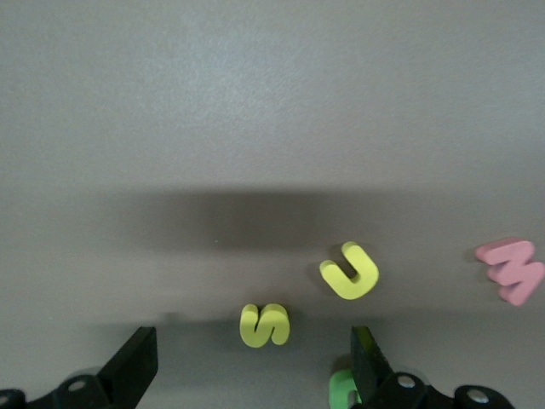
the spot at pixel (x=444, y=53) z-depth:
15 cm
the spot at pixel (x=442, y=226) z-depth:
17 cm
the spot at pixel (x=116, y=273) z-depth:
16 cm
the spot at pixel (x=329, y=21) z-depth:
15 cm
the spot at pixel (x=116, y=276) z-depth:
16 cm
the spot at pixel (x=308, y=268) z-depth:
17 cm
